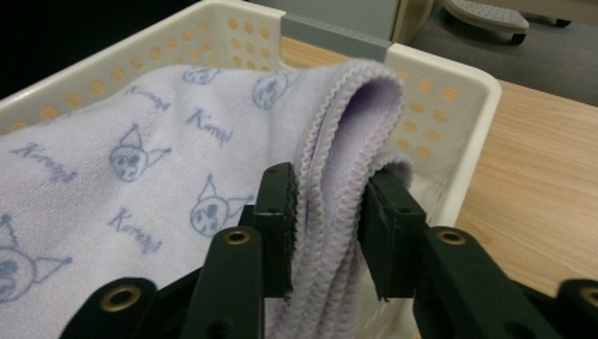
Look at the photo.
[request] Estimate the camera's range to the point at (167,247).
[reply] I'd say 0.108 m.
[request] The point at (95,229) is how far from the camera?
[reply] 0.108 m, roughly.
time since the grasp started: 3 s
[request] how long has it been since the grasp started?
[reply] 3 seconds
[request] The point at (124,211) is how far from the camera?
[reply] About 0.116 m from the camera.
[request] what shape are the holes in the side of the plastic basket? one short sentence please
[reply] the holes are small and round.
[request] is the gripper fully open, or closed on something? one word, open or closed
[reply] closed
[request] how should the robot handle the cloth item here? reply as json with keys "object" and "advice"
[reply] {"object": "towel", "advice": "keep a firm pinch on the folded edge and lift slowly so it doesn't slip or snag on the basket"}
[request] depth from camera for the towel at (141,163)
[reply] That's 0.129 m.
